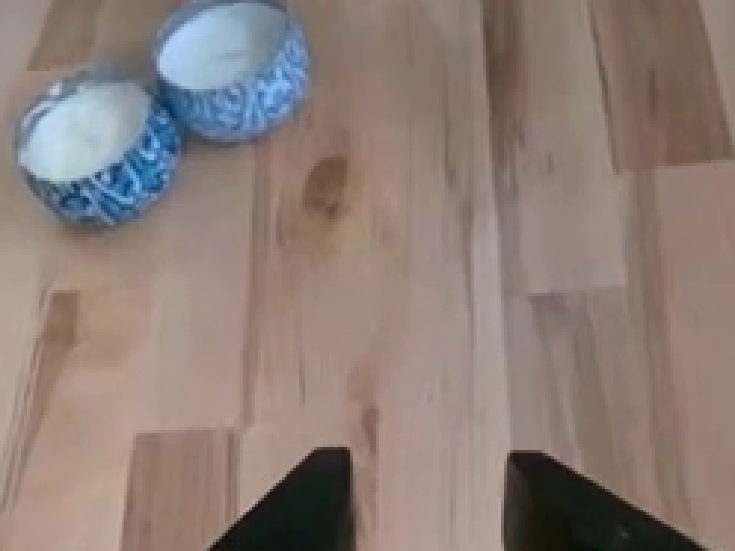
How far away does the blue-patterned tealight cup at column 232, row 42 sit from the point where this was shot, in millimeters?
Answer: 396 millimeters from the camera.
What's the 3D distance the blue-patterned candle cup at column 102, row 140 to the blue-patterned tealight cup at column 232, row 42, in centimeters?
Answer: roughly 6.9 centimeters
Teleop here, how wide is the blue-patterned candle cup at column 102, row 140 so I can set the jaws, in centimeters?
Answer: About 5.9 centimeters across.
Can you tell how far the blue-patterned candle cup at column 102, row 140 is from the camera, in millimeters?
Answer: Maybe 374 millimeters.
